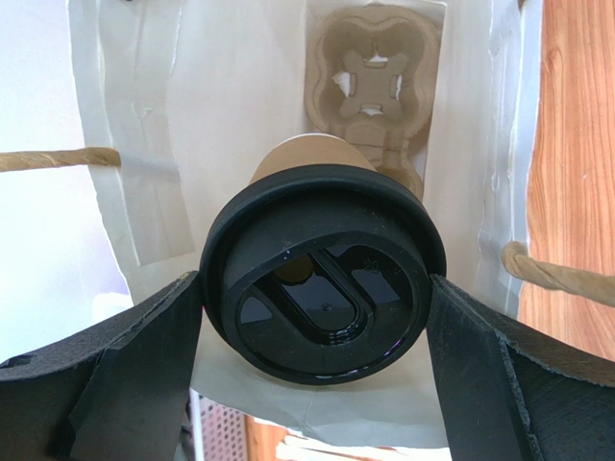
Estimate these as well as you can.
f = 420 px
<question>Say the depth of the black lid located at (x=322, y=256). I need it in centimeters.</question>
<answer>12.3 centimeters</answer>
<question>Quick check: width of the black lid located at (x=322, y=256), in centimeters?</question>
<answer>7.4 centimeters</answer>
